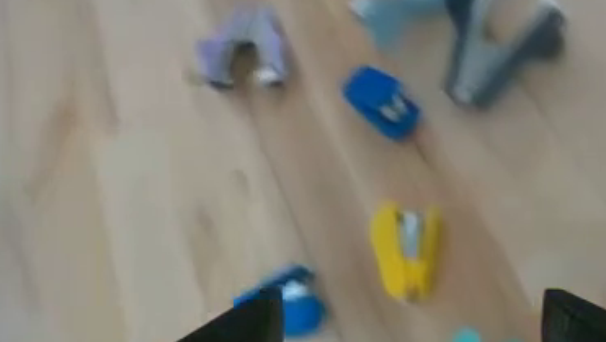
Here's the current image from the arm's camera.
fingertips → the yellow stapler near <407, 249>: 10 centimeters
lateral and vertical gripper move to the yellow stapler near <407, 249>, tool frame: 1 centimeter right, 3 centimeters down
